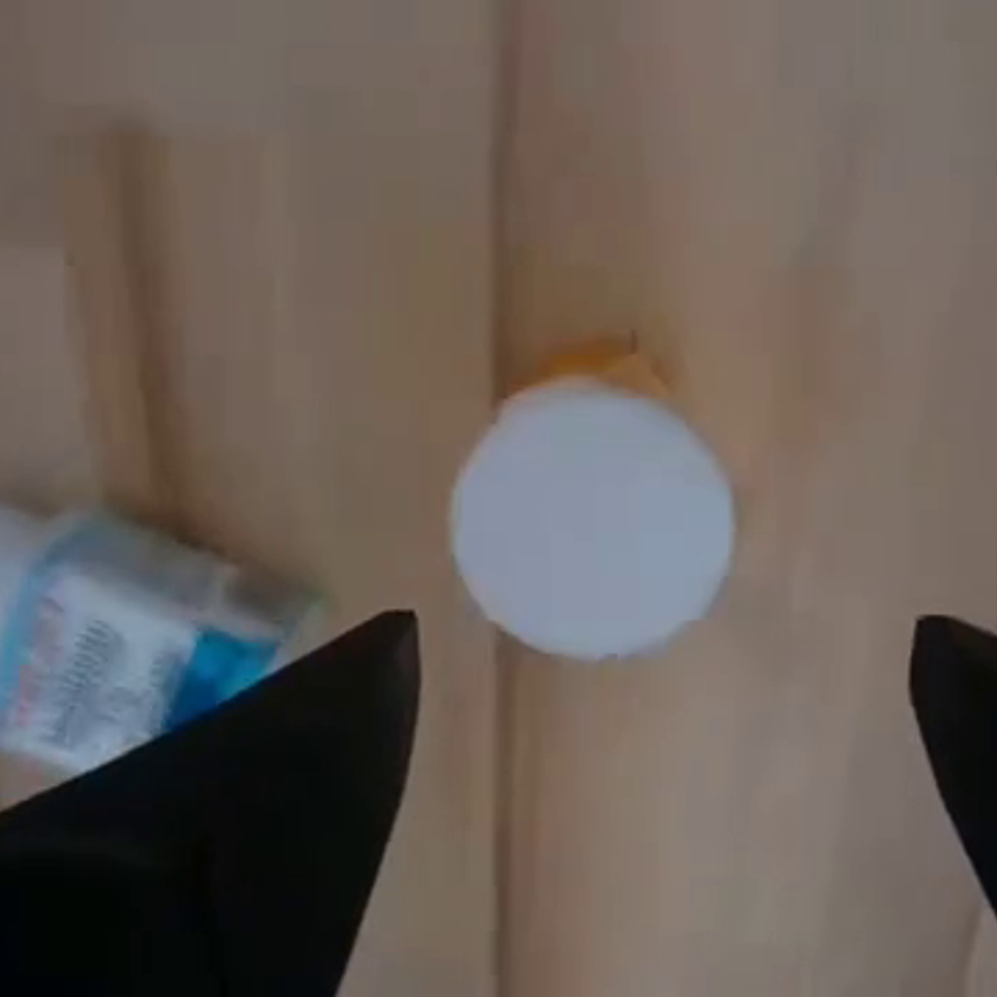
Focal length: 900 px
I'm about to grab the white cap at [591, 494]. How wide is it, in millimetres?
43 millimetres
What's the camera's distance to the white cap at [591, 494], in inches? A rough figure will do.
5 inches
